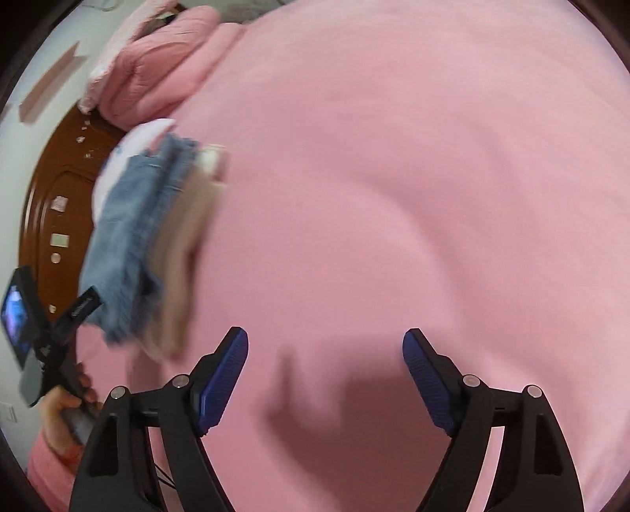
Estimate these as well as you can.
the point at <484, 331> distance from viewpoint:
10.0 centimeters
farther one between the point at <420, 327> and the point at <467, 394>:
the point at <420, 327>
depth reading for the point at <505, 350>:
9.2 centimeters
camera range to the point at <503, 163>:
10.7 centimeters
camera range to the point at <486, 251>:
10.7 centimeters
